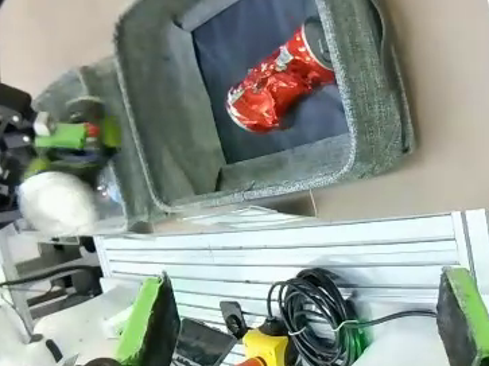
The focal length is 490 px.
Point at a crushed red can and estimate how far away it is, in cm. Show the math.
Location: (298, 67)
Edge pixels: (265, 58), (300, 98)
Size in the image = √((300 − 265)² + (98 − 58)²) = 53 px
Physical size ≈ 4.6 cm
Depth = focal length × physical size ÷ size in the image = 490 × 4.6 ÷ 53 = 42.5 cm
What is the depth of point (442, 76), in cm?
36.1
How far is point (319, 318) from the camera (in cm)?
68.8
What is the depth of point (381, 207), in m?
0.422
